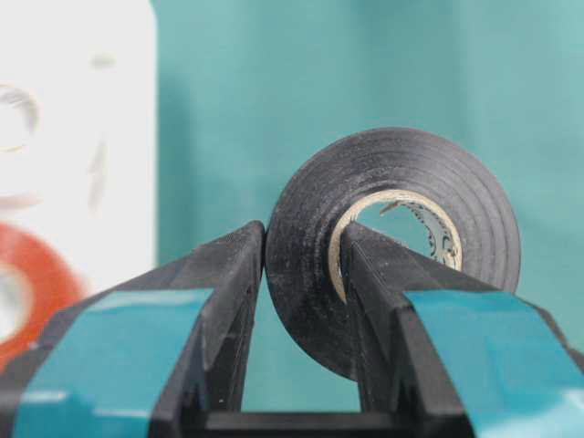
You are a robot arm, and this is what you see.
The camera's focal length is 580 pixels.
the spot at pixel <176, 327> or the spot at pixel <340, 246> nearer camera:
spot at pixel <176, 327>
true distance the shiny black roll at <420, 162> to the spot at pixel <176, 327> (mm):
80
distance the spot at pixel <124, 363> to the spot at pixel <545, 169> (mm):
259
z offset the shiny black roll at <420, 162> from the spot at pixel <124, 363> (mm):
64
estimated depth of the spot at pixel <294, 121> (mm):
292
